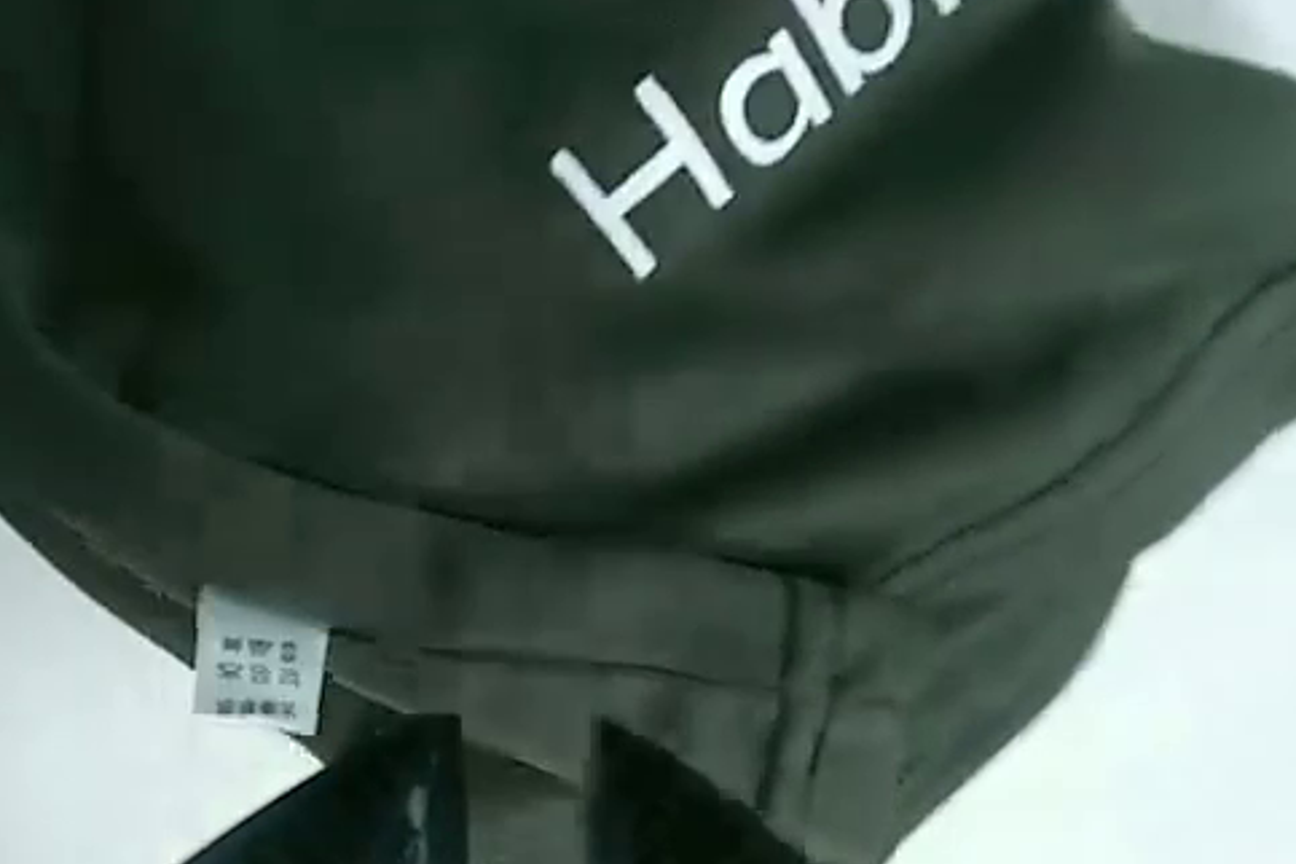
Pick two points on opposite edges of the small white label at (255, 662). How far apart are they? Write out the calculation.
Real size ≈ 1.6 cm
Opposite edges: (197, 649), (323, 677)
Apparent size = √((323 - 197)² + (677 - 649)²) = 129 px
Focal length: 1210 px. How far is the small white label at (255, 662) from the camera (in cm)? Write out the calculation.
Depth = focal length × real size / apparent size = 1210 × 1.6 / 129 = 15.0 cm
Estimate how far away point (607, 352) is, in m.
0.154
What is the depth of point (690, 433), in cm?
15.7
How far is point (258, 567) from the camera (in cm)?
15.1
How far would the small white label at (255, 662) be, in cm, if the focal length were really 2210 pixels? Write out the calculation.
Depth = focal length × real size / apparent size = 2210 × 1.6 / 129 = 27.4 cm
